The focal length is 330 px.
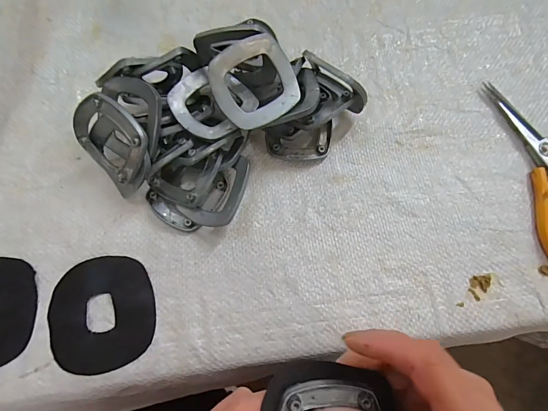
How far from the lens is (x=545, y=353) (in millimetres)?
889

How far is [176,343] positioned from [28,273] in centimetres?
12.9

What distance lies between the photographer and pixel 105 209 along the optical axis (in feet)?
0.91

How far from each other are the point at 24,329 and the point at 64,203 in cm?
10.0

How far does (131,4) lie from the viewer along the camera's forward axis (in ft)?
1.13

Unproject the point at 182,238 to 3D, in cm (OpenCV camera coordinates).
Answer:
(-7.3, 2.7, 26.8)

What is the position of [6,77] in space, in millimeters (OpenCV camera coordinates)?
(-255, -122, 318)

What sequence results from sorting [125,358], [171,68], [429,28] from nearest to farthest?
[125,358] < [171,68] < [429,28]

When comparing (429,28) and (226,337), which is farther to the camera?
(429,28)

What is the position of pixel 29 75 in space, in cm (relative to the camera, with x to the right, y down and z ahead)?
(-22.6, -12.1, 30.9)

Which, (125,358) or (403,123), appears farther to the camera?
(403,123)

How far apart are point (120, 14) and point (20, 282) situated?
0.882 ft

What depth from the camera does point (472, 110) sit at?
0.30m

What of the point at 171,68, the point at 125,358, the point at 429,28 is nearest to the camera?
the point at 125,358

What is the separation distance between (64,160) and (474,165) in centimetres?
35.3

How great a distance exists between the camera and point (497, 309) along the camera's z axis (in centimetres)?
24.7

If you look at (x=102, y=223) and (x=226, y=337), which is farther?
(x=102, y=223)

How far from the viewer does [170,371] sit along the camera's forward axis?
0.24 metres

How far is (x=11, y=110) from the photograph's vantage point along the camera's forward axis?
301 millimetres

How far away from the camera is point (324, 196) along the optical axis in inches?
10.93

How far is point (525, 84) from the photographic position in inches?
12.15

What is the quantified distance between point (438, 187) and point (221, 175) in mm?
181

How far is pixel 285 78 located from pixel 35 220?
0.23 metres
